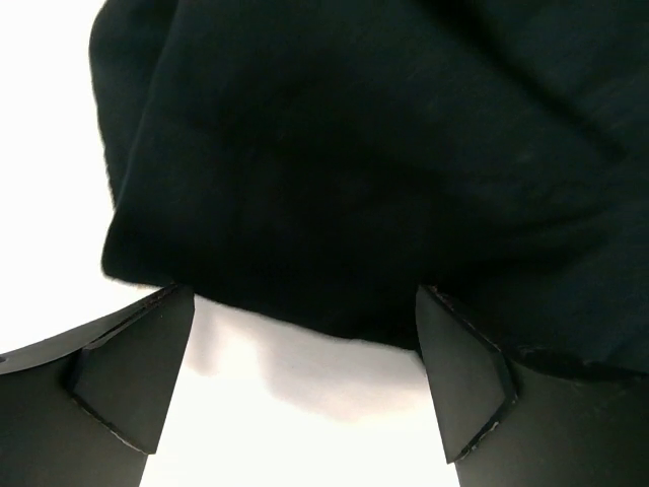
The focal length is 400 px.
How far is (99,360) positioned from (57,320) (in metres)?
0.138

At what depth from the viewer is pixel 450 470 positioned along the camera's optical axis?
0.191m

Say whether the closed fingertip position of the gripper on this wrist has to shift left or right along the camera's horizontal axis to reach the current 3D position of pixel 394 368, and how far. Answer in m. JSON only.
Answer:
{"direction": "right", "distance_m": 0.040}

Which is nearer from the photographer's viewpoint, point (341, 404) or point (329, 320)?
point (329, 320)

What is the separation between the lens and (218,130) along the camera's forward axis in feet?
0.449

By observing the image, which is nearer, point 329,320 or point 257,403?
point 329,320

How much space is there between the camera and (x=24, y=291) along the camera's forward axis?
195 mm

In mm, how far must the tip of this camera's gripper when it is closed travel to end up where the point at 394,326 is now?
38

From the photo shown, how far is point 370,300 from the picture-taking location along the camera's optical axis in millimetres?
151

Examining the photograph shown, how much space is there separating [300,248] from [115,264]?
7.4cm

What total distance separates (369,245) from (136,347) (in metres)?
0.082

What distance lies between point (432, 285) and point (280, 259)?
2.22 inches

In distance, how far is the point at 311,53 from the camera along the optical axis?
0.123 meters

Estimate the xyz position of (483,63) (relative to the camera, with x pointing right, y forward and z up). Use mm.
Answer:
(50, 119, 56)

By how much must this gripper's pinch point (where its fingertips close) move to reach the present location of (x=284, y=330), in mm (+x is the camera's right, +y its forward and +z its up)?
(-9, 26, -20)

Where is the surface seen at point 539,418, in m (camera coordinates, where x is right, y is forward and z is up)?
(0.037, 0.065, -0.028)

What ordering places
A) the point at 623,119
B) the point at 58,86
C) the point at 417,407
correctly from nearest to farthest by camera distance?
the point at 623,119 < the point at 58,86 < the point at 417,407

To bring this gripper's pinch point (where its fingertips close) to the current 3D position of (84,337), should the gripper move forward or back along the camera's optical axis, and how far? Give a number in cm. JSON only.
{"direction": "back", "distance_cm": 5.8}

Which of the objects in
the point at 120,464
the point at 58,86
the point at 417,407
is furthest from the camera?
the point at 417,407

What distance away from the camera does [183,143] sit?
139mm

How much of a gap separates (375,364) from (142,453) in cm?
10.0

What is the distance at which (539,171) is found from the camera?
0.416ft

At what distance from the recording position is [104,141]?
0.498ft

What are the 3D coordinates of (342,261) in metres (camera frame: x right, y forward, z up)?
(0.009, 0.147, -0.005)

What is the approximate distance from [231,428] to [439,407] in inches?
4.94

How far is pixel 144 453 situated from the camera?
0.109m

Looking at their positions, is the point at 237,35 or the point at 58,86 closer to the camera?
the point at 237,35
